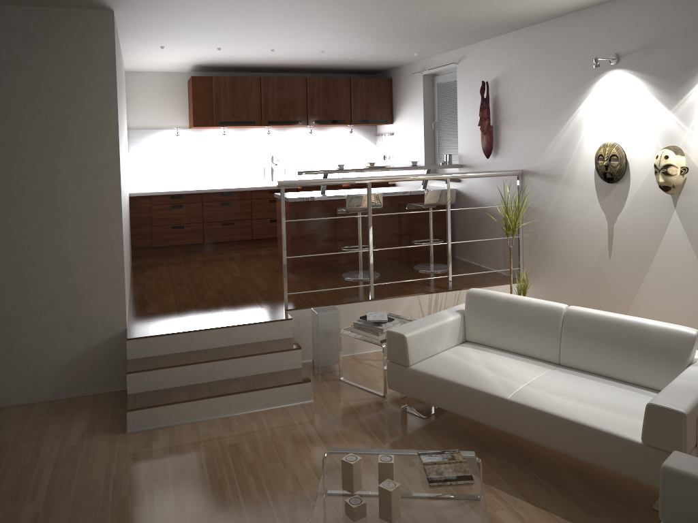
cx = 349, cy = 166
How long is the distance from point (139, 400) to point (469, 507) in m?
2.33

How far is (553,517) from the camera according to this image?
9.25 ft

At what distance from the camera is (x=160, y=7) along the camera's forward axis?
168 inches

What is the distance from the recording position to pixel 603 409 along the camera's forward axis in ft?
9.99

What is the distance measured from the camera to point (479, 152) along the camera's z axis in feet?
20.5

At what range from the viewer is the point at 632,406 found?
307cm

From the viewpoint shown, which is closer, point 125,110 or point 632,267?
point 632,267

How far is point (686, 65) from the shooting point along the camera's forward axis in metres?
3.86

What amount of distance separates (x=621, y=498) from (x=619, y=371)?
0.68m

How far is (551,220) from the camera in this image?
5.20 metres

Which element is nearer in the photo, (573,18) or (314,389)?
(314,389)

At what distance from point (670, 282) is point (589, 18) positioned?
2069 mm

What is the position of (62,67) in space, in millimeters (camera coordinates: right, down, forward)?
(-2042, -701, 4253)

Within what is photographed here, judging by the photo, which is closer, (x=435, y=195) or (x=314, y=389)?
(x=314, y=389)

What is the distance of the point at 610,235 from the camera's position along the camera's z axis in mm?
4550

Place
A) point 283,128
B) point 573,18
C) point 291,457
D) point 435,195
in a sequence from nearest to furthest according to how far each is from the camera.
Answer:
point 291,457
point 573,18
point 435,195
point 283,128

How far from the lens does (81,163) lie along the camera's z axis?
431cm

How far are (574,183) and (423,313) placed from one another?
1.70 meters

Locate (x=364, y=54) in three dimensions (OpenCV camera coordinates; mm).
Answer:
(176, -1281, 6867)

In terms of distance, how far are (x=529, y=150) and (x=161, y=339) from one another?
3.50m

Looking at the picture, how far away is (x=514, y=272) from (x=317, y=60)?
338cm

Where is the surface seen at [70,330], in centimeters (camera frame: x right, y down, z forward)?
(-202, 119, 432)

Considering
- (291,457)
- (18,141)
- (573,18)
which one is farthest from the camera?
(573,18)
